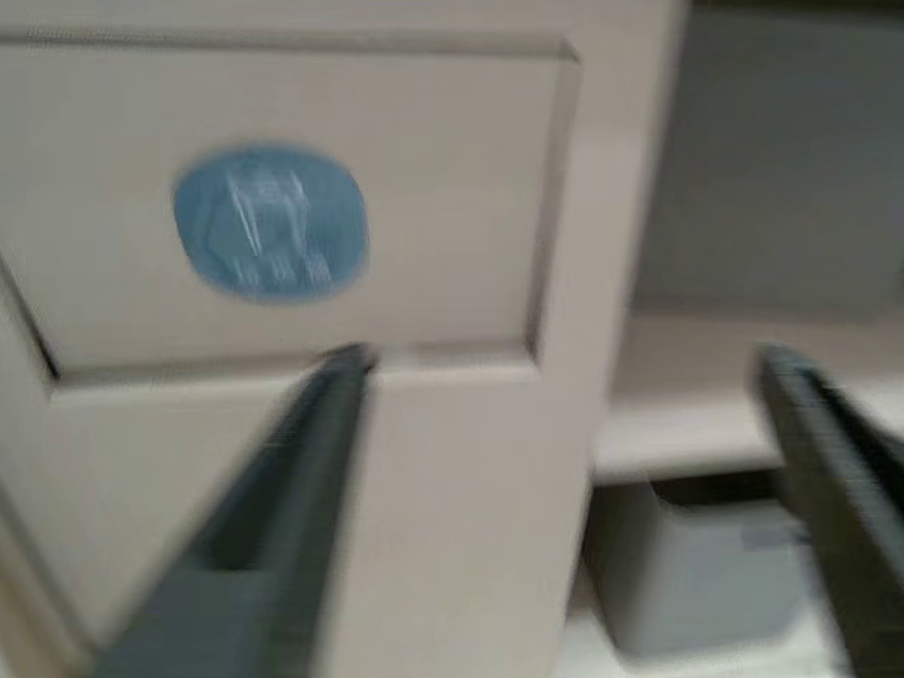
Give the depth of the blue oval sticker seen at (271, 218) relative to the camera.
37.6 centimeters

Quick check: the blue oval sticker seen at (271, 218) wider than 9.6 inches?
no

